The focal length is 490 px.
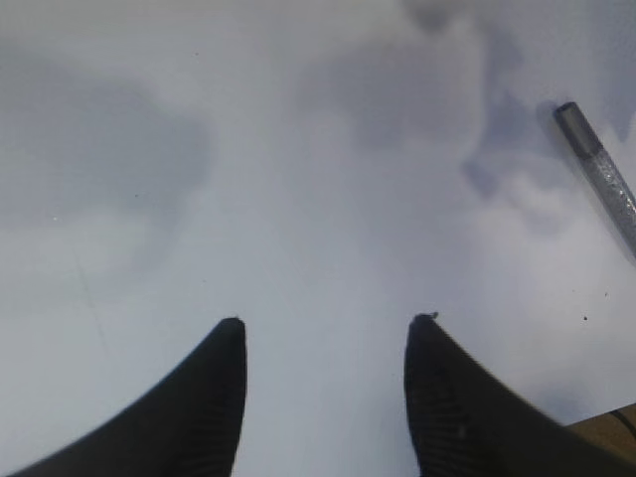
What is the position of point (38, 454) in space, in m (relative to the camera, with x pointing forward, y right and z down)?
(0.241, -0.137, 0.114)

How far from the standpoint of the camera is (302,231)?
25.8cm

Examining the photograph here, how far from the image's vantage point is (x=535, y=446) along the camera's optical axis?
68 millimetres

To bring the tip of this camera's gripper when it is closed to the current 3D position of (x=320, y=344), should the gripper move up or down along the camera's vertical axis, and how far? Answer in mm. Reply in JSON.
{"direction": "down", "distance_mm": 35}

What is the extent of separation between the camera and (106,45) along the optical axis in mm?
230

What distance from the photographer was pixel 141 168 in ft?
0.781

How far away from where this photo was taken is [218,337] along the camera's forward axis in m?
0.105

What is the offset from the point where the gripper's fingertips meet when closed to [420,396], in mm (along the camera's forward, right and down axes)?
(-16, 19, 5)

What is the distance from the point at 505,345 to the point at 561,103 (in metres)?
0.145

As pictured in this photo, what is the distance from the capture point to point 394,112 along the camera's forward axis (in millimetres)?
262

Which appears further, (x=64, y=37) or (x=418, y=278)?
(x=418, y=278)

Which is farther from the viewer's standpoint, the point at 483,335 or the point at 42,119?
the point at 483,335

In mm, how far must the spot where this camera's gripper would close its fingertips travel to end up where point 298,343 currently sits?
149

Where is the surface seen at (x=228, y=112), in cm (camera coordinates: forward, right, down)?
(24.4, -4.5, -5.5)

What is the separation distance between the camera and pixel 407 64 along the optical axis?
261 millimetres

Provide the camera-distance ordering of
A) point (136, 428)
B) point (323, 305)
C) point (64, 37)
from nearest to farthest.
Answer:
point (136, 428)
point (64, 37)
point (323, 305)

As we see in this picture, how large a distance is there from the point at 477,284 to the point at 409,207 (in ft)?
0.206

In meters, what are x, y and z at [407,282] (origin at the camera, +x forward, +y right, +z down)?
(0.275, 0.050, 0.034)

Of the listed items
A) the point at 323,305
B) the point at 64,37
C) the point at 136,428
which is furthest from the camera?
the point at 323,305

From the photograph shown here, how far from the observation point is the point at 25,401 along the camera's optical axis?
0.238 m

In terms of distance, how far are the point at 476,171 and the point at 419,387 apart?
0.640 feet

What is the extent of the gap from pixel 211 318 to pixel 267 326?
0.030m

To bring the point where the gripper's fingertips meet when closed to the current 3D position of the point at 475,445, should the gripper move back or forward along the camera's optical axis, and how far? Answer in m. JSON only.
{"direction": "back", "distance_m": 0.048}

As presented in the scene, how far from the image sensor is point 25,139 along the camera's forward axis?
0.226m

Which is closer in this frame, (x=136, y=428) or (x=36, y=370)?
(x=136, y=428)

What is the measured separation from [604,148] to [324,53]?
0.171 metres

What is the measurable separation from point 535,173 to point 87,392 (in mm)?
267
